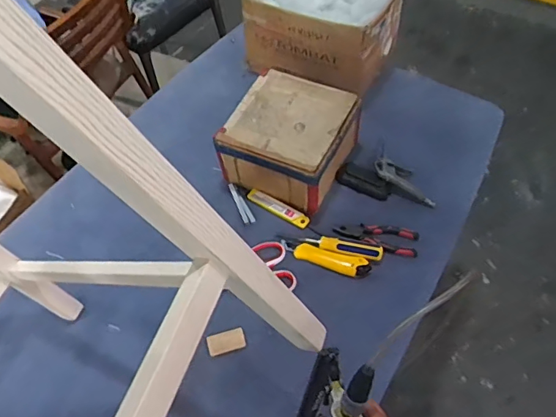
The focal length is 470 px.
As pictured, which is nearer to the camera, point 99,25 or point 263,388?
point 263,388

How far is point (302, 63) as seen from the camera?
3.495 ft

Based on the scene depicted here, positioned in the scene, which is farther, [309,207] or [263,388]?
[309,207]

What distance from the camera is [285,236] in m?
0.90

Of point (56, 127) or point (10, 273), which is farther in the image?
point (10, 273)

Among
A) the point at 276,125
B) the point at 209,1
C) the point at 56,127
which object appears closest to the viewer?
the point at 56,127

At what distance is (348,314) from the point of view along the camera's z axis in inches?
31.77

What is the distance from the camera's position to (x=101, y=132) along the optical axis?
33.3 centimetres

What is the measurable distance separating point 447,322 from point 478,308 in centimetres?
12.6

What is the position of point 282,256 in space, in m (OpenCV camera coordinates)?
(0.008, 0.089, 0.881)

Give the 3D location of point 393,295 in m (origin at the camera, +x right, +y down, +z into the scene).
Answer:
(0.201, 0.150, 0.823)

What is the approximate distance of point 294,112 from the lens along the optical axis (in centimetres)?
91.9

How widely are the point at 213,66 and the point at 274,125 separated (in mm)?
413

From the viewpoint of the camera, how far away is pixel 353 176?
0.95 meters

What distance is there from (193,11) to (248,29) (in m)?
1.11

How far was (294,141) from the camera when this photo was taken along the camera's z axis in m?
0.88

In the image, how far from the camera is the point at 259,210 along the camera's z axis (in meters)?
0.94

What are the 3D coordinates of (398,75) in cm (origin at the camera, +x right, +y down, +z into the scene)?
(27.5, -30.4, 108.2)

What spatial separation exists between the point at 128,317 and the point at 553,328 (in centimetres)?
134.9

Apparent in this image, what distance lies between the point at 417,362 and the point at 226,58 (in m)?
1.07

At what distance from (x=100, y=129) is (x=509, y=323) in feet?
5.10

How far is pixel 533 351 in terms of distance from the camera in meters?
1.48

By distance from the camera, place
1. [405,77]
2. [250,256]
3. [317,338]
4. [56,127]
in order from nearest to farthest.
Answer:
[56,127], [250,256], [317,338], [405,77]
